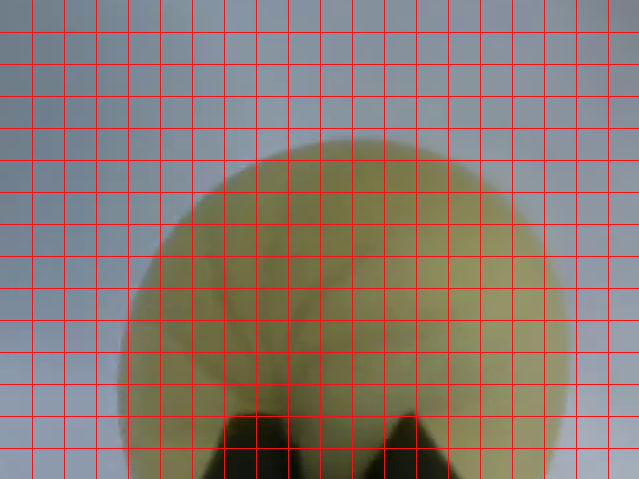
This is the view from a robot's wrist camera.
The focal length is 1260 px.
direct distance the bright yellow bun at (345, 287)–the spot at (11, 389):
119 mm
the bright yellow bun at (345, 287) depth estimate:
120 mm
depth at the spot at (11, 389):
223 mm
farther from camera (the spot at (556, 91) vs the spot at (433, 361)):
the spot at (556, 91)
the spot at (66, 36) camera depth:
218 mm
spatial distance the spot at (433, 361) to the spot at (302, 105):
96 mm
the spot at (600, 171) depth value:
196 mm
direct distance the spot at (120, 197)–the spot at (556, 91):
76 mm
